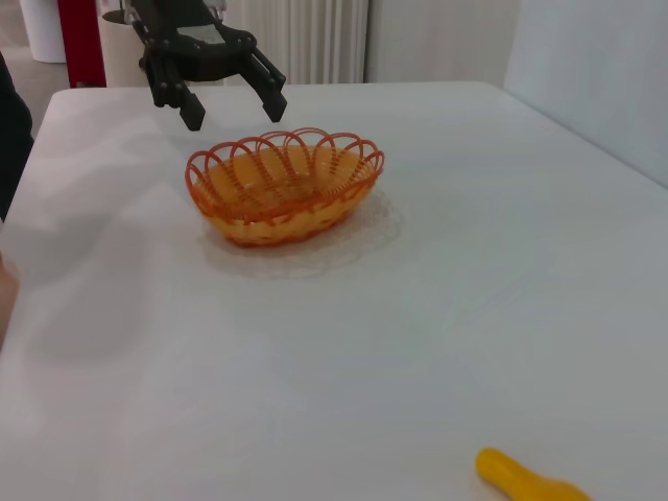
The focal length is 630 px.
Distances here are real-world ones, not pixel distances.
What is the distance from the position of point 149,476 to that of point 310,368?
0.101 m

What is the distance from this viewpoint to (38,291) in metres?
0.404

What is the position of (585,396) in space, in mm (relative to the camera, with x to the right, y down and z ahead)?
(130, 77, 340)

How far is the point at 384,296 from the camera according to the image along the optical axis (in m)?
0.414

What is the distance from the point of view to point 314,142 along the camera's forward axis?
66.1cm

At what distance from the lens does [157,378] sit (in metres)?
0.338

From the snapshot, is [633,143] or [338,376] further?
[633,143]

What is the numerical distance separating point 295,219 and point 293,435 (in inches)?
7.22

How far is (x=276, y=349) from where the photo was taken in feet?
1.192

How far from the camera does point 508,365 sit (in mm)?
358

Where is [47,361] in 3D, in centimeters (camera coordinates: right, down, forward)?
(-15.9, 5.9, 34.6)

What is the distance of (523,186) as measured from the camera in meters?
0.585

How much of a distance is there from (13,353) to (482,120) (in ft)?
1.870

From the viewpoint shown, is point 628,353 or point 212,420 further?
point 628,353

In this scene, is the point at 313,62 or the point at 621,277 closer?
the point at 621,277

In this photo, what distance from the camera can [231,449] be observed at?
29.8cm

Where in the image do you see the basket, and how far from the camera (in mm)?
(282,188), 543 mm

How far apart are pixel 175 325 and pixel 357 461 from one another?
0.146m
